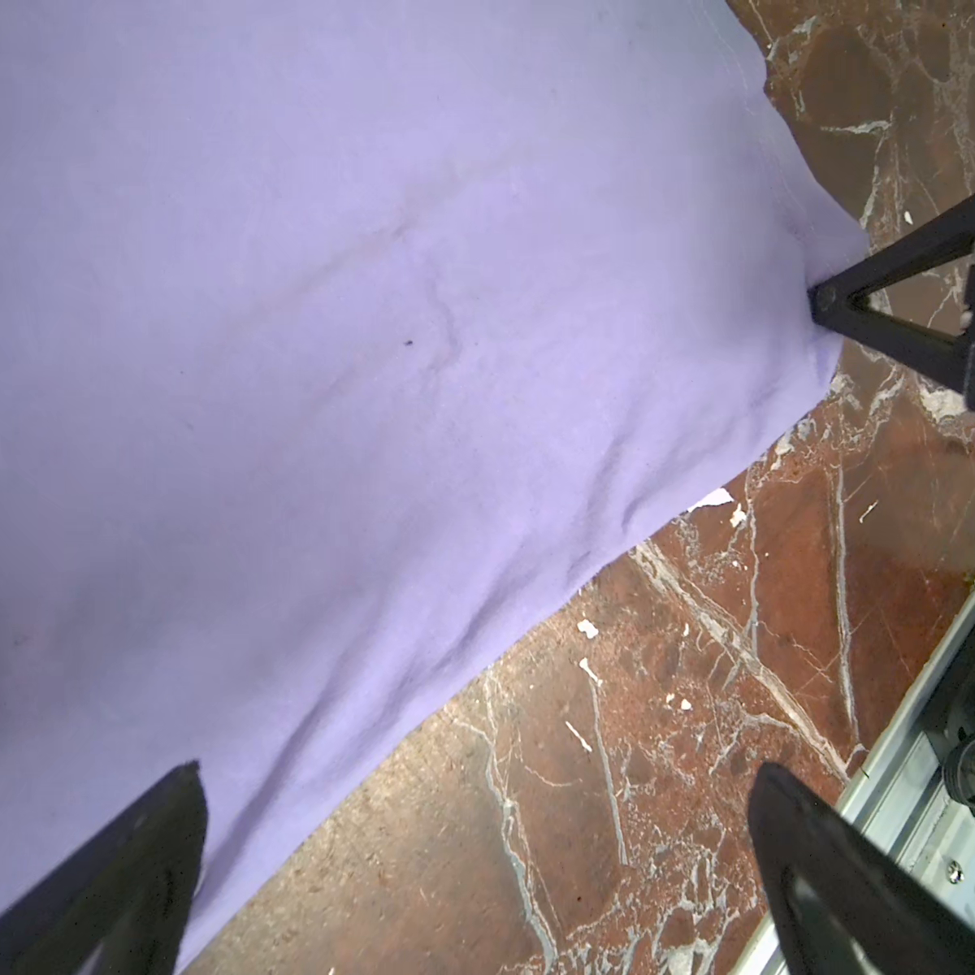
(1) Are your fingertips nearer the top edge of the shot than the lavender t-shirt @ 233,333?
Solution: No.
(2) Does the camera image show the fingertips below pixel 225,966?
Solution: No.
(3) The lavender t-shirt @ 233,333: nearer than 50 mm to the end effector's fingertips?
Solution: No.
